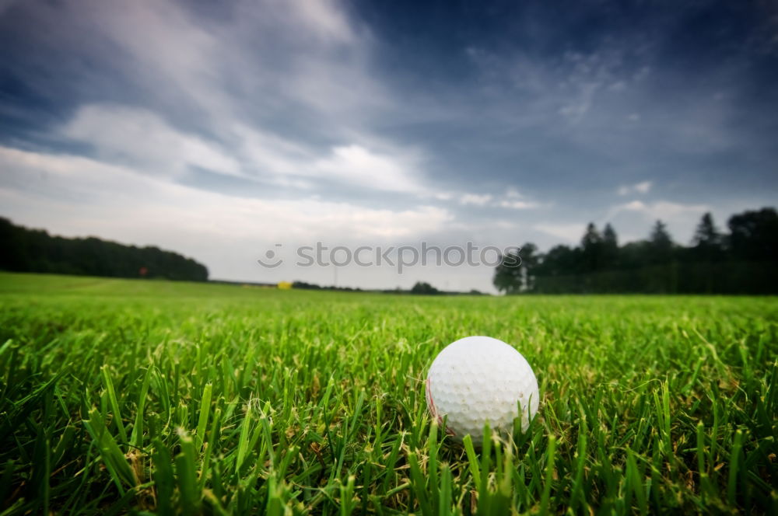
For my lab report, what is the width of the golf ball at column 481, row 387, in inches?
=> approx. 1.7 inches
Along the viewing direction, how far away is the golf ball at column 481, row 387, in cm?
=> approx. 17.1 centimeters
